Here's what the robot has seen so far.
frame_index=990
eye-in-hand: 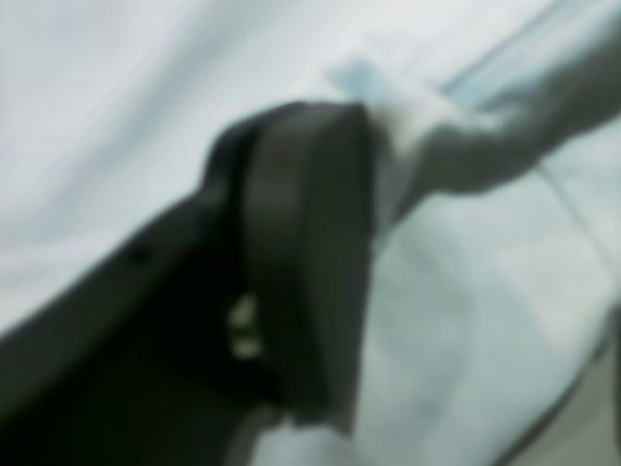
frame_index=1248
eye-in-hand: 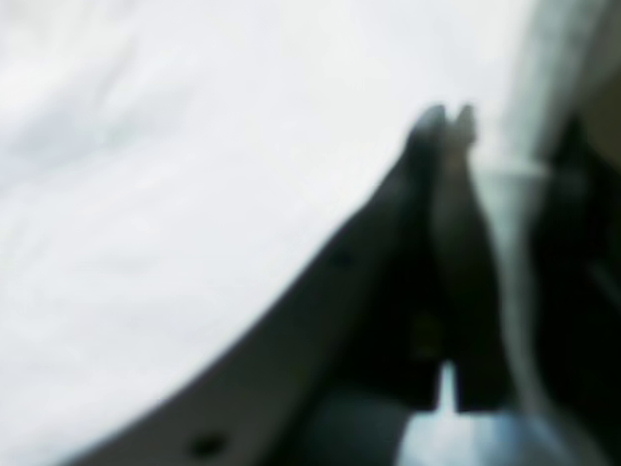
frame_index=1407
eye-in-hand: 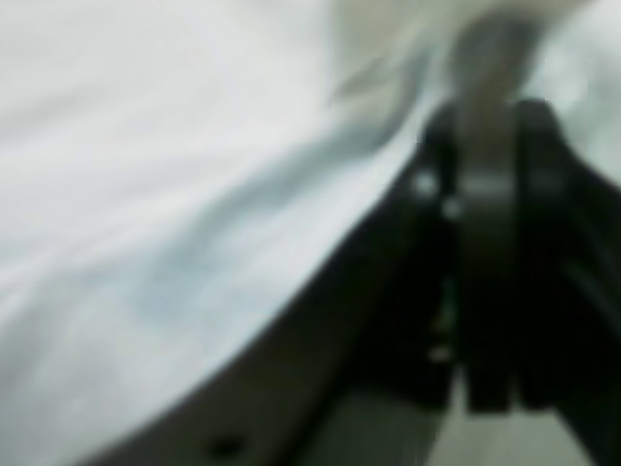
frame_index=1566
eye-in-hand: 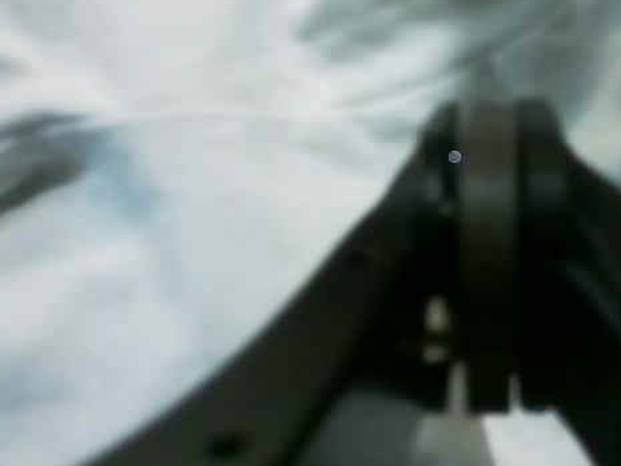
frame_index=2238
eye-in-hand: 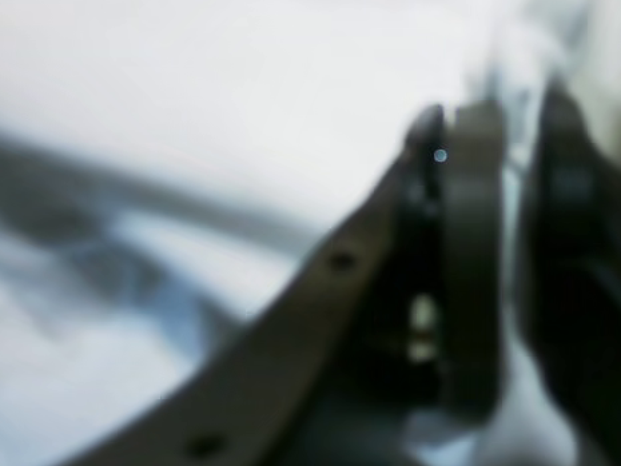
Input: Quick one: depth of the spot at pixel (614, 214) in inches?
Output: 3.3 in
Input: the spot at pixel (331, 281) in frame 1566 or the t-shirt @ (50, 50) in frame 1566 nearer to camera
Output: the spot at pixel (331, 281) in frame 1566
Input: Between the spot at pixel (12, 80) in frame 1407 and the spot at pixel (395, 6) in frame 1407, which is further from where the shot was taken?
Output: the spot at pixel (12, 80) in frame 1407
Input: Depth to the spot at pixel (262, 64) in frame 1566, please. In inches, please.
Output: 7.9 in
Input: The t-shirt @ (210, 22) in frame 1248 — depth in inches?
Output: 10.6 in
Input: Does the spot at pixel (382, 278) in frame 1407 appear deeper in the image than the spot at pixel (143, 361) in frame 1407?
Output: no
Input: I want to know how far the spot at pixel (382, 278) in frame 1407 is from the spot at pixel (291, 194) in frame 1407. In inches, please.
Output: 8.3 in
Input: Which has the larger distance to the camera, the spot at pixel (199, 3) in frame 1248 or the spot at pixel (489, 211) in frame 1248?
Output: the spot at pixel (199, 3) in frame 1248
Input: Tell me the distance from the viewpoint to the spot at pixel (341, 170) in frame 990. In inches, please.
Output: 3.8 in
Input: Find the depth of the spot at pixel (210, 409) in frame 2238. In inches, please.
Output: 2.7 in
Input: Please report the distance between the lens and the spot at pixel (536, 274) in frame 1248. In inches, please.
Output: 3.7 in
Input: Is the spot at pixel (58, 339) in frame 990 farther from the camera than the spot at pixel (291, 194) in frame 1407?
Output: no
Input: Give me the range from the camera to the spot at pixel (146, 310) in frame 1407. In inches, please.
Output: 12.4 in
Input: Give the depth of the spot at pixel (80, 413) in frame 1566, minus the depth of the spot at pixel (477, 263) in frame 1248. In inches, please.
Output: 4.2 in
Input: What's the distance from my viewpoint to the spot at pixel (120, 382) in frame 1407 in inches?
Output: 12.4 in
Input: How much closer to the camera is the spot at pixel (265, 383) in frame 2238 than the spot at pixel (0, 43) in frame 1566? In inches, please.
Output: 6.0 in
